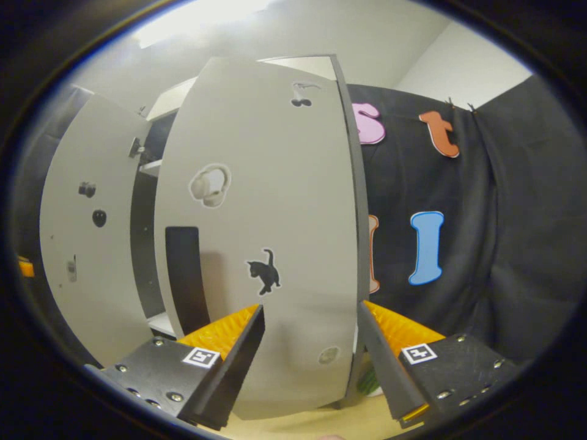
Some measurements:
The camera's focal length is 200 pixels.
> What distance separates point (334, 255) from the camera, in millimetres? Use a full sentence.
Point (334, 255) has a depth from the camera of 264 millimetres.
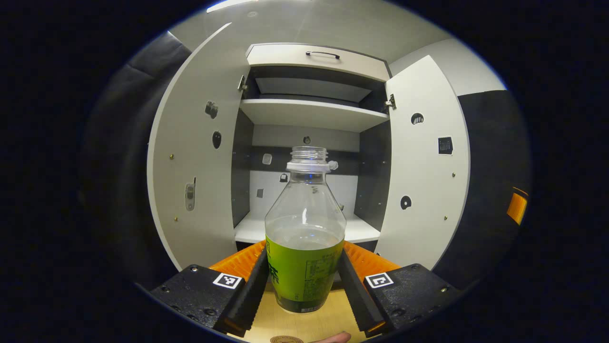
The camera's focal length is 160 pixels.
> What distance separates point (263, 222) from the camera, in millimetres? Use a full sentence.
Point (263, 222) has a depth from the camera of 526 millimetres.
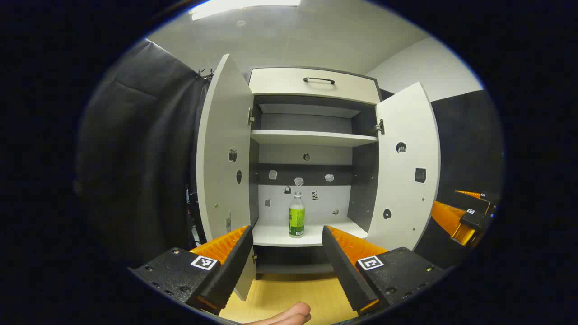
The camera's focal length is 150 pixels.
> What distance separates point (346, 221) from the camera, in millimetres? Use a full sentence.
Point (346, 221) has a depth from the camera of 631 millimetres.
